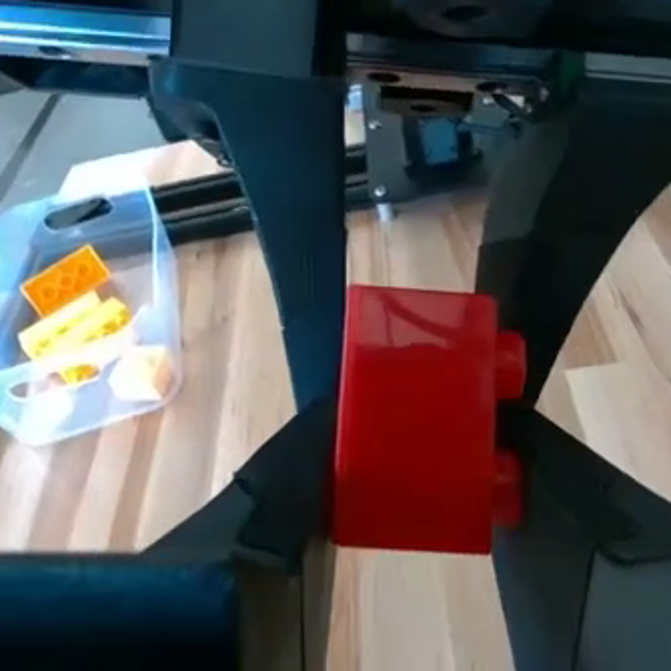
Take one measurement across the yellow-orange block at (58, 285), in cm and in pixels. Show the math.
Real size ≈ 6.4 cm
Opposite edges: (30, 302), (101, 261)
Size in the image = sqrt((101 - 30)^2 + (302 - 261)^2) = 82 px
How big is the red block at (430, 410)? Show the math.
Real size ≈ 3.1 cm
Opposite edges: (422, 550), (437, 292)
Size in the image = sqrt((437 - 422)^2 + (550 - 292)^2) = 258 px
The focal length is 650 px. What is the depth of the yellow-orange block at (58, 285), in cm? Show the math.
Distance from the camera = focal length * real size / size in the image = 650 * 6.4 / 82 = 50.7 cm
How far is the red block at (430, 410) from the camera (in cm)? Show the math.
Distance from the camera = focal length * real size / size in the image = 650 * 3.1 / 258 = 7.8 cm
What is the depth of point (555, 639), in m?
0.07
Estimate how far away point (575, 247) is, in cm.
10.5
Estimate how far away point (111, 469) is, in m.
0.42
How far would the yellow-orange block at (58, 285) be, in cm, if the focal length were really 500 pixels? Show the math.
Distance from the camera = focal length * real size / size in the image = 500 * 6.4 / 82 = 39.0 cm
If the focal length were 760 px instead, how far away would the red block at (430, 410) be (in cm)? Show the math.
Distance from the camera = focal length * real size / size in the image = 760 * 3.1 / 258 = 9.1 cm
